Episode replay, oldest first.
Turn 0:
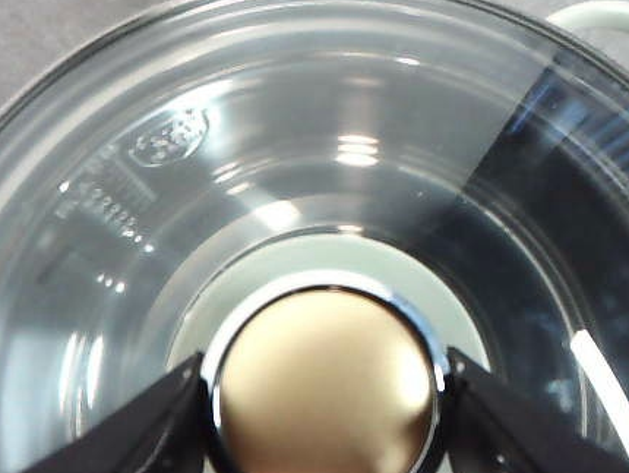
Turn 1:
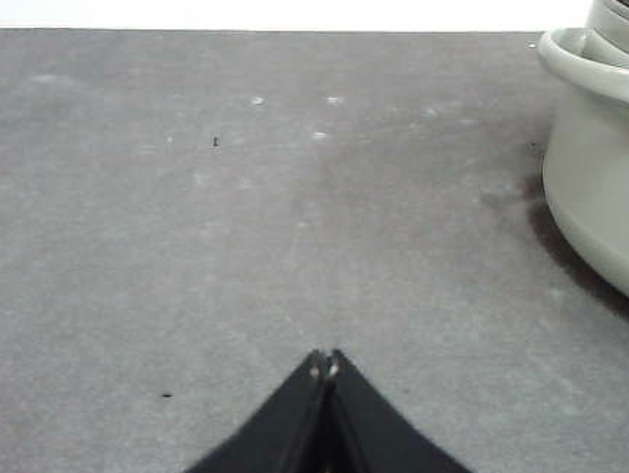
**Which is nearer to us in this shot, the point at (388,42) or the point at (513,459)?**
the point at (513,459)

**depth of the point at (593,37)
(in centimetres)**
30.8cm

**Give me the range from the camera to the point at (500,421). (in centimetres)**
27.0cm

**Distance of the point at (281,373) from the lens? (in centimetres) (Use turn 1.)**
28.9cm

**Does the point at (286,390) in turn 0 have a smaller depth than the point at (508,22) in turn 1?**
yes

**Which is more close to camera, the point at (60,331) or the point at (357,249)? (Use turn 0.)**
the point at (357,249)

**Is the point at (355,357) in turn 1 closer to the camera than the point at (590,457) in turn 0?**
no

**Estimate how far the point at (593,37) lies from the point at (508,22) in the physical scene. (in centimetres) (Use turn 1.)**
45.0cm

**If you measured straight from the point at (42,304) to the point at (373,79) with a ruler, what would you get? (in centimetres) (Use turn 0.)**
11.4cm

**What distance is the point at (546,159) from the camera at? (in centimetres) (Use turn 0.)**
20.0cm

